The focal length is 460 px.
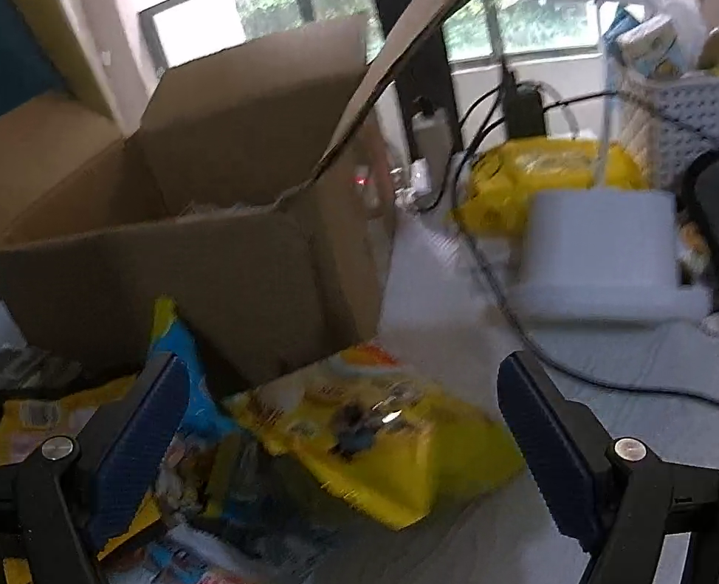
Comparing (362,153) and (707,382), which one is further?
(362,153)

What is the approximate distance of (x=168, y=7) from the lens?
1.619m

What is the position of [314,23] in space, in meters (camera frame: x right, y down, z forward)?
(-0.047, -0.286, 0.425)

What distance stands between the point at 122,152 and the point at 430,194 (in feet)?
1.052

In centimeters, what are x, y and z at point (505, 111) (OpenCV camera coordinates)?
(12.2, -14.5, 34.1)

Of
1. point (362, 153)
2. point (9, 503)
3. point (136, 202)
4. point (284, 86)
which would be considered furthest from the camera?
point (136, 202)

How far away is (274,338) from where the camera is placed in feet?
0.750

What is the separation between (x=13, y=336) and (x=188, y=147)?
29.4cm

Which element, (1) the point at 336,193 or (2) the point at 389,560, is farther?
(1) the point at 336,193

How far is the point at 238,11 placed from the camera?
1631mm

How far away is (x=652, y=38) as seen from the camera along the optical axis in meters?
0.231

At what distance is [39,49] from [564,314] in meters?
0.547

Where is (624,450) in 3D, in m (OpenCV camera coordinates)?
(0.049, 0.031, 0.071)

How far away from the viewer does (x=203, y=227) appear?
0.202 m

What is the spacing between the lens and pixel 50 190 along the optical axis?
0.328 m

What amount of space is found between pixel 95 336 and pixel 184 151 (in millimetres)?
249

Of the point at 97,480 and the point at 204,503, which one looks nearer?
the point at 97,480

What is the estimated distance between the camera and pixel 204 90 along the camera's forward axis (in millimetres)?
426

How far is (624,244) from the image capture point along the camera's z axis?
0.202m

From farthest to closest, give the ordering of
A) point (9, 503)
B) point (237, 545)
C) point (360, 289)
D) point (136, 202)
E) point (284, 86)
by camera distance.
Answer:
point (136, 202), point (284, 86), point (360, 289), point (237, 545), point (9, 503)

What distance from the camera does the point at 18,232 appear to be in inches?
11.42

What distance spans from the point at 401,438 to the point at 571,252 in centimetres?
13.0

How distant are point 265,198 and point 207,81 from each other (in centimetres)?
14.7
